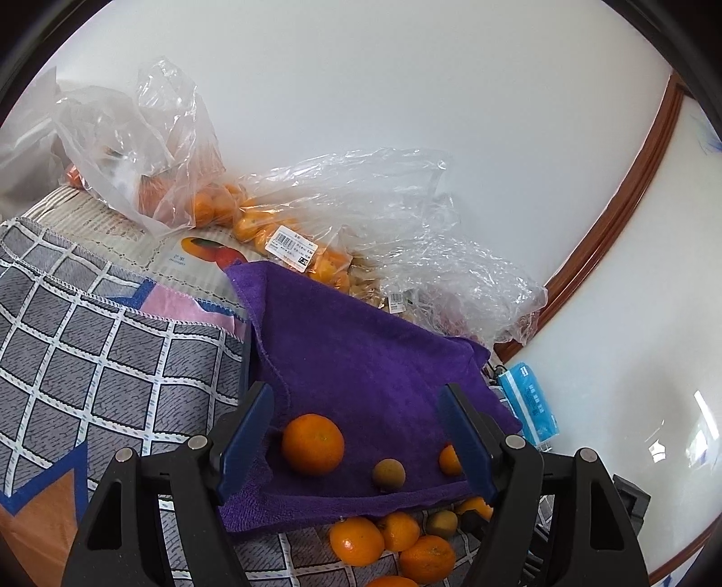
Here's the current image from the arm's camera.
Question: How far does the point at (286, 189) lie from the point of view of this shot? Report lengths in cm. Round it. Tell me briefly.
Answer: It's roughly 30 cm from the lens.

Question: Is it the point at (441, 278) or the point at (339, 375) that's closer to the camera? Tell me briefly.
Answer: It looks like the point at (339, 375) is nearer.

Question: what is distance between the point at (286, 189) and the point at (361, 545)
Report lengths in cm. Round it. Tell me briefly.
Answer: The distance is about 35 cm.

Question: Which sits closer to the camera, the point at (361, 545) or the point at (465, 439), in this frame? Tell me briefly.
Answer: The nearer one is the point at (465, 439).

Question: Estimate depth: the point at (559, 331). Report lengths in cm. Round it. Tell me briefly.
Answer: Looks like 59 cm.

